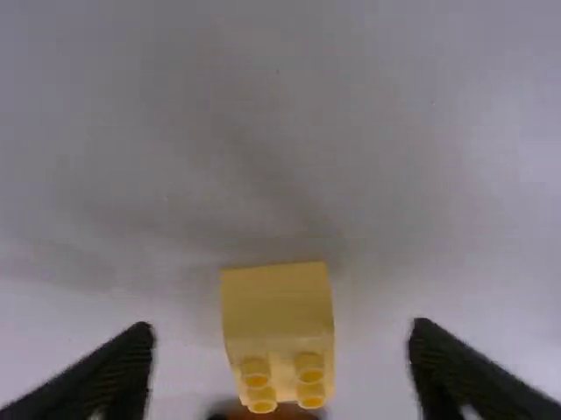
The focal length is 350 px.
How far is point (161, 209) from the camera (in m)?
0.091
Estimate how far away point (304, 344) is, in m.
0.094
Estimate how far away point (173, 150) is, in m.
0.081
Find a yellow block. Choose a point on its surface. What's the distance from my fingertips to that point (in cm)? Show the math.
Where the fingertips would meet: at (284, 339), depth ≈ 9.5 cm
Yellow block: at (277, 307), depth ≈ 9.5 cm
Ahead = object depth − fingertip depth = 9.5 − 9.5 = 0.0 cm
Right of the fingertips ≈ -0.2 cm
Down from the fingertips ≈ -0.9 cm
Distance = √(ahead² + right² + down²) = √(0.0² + (-0.2)² + (-0.9)²) = 0.9 cm
